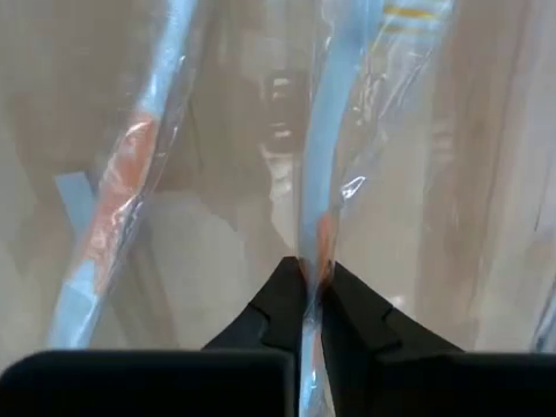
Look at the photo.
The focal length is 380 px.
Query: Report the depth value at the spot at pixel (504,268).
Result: Roughly 7.5 inches
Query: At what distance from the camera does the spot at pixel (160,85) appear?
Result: Roughly 4.3 inches
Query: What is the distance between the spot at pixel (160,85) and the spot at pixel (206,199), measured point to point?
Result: Roughly 1.6 inches
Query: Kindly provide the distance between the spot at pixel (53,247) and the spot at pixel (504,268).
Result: Roughly 8.0 inches
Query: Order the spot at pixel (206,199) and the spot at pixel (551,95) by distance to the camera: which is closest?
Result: The spot at pixel (206,199)
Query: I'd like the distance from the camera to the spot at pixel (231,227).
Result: Roughly 5.4 inches
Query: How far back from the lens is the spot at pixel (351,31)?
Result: Roughly 4.7 inches
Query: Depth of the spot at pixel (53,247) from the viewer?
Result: Roughly 4.8 inches
